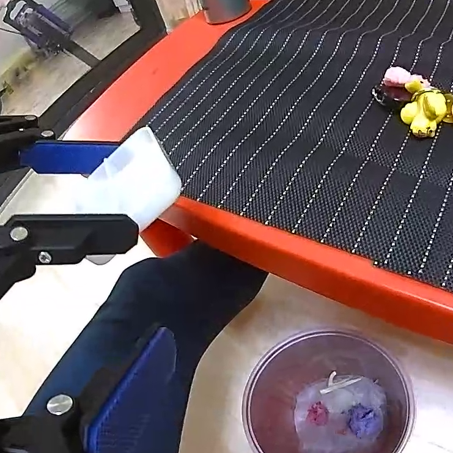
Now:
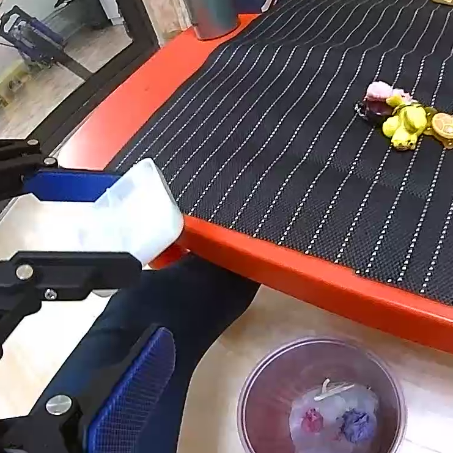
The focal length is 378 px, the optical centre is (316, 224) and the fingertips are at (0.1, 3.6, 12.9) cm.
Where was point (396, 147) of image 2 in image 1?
[415, 133]
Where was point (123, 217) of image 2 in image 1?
[121, 185]
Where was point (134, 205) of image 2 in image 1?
[133, 173]
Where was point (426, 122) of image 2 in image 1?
[446, 109]
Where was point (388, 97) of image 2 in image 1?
[406, 82]
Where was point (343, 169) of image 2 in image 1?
[360, 155]
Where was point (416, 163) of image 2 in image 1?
[435, 151]
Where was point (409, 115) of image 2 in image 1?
[429, 101]
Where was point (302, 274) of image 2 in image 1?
[314, 263]
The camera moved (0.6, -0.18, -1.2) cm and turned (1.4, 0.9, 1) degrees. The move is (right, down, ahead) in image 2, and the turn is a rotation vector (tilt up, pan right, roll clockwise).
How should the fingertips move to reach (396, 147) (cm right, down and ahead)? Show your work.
Match in image 1: (415, 133)
Lens distortion: too large to triangulate
Depth ≈ 27.0 cm
Right of the camera ≈ 5.9 cm
Down from the camera ≈ -5.7 cm
From the fingertips = (right, down, depth) - fingertips = (5.9, -5.7, 27.0) - (0.1, 3.6, 12.9) = (5.8, -9.3, 14.1) cm
Would closing now pinch that exact spot? no
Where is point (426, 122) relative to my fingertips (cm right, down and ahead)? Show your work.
Match in image 1: (446, 109)
Lens distortion: too large to triangulate
Depth ≈ 27.0 cm
Right of the camera ≈ 8.3 cm
Down from the camera ≈ -7.7 cm
From the fingertips = (right, down, depth) - fingertips = (8.3, -7.7, 27.0) - (0.1, 3.6, 12.9) = (8.2, -11.3, 14.1) cm
Would closing now pinch that exact spot? no
